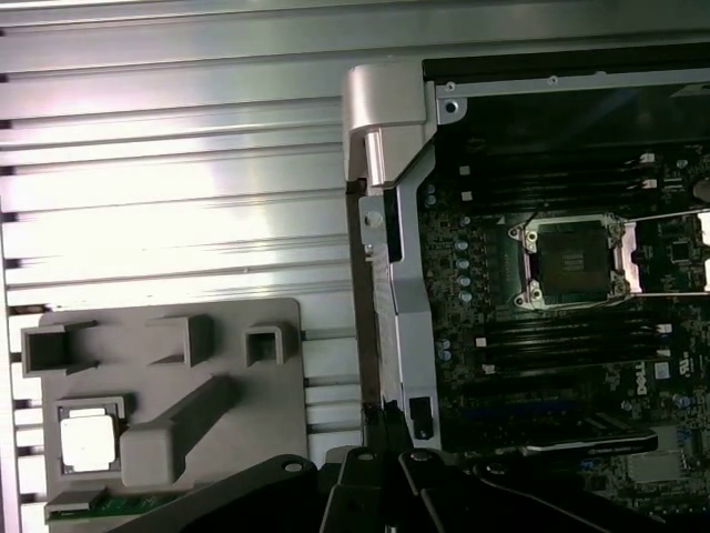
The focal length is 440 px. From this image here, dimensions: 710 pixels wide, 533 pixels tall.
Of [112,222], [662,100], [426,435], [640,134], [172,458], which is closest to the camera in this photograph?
[426,435]

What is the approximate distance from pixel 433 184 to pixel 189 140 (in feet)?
0.685

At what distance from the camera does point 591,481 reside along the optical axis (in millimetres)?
355

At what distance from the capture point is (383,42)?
0.373 metres

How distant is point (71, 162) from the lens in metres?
0.372

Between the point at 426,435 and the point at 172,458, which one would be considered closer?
the point at 426,435

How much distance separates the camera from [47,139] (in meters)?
0.372

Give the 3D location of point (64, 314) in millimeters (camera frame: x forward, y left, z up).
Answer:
(366, 242, -33)

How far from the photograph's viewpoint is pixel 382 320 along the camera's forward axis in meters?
0.289

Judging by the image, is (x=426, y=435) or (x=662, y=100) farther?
(x=662, y=100)

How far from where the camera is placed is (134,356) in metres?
0.363

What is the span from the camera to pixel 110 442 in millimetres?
349

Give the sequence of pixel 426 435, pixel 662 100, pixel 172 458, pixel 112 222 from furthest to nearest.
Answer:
pixel 112 222
pixel 662 100
pixel 172 458
pixel 426 435

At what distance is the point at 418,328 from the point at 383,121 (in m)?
0.098

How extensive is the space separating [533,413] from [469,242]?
5.54 inches

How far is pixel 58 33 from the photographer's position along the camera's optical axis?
0.373 m

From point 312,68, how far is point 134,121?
0.519 ft

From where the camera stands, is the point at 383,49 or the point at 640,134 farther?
the point at 383,49

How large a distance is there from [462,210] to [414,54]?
0.143 meters

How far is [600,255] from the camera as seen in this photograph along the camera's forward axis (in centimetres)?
35.5

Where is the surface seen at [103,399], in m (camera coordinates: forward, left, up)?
(0.352, 0.201, -0.100)

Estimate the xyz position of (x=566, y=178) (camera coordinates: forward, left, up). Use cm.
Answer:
(35.6, -17.4, 7.9)

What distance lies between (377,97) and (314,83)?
19.0 centimetres
